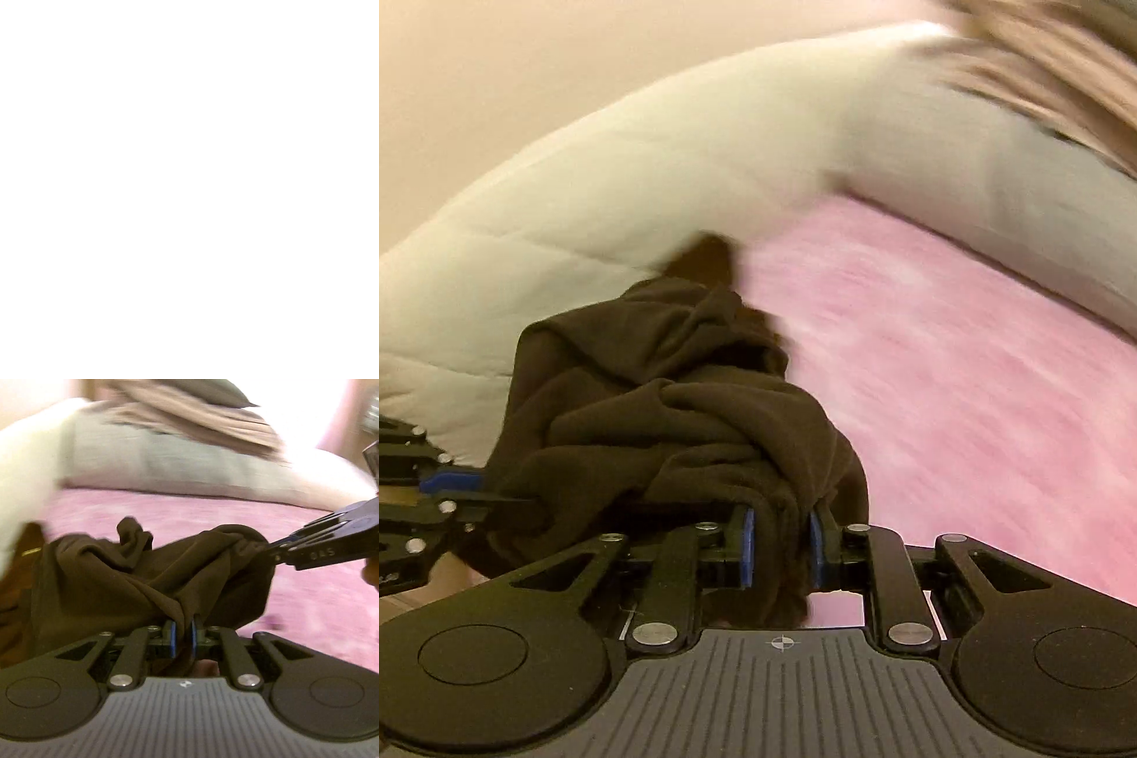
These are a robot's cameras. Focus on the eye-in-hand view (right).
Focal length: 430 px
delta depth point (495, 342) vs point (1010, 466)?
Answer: approx. 0.101 m
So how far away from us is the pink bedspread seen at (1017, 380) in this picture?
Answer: approx. 0.364 m
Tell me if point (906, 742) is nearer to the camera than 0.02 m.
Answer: nope
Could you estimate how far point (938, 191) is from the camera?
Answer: approx. 0.469 m
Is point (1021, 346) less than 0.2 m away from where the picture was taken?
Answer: nope
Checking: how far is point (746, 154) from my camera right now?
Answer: approx. 0.517 m
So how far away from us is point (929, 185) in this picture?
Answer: approx. 0.476 m
